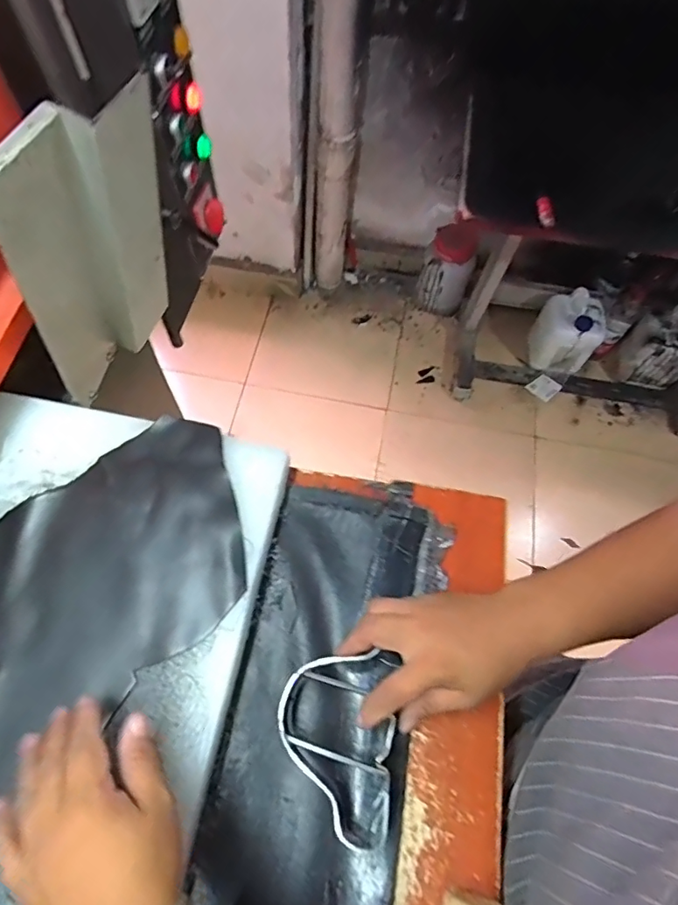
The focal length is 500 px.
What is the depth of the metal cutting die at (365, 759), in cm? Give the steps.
Edges: (361, 653), (357, 852)
Actual size ≈ 14.9 cm
Size in pixels = √((361 − 357)² + (852 − 653)²) = 199 px
Distance from the camera = focal length × actual size / size in pixels = 500 × 14.9 / 199 = 37.4 cm
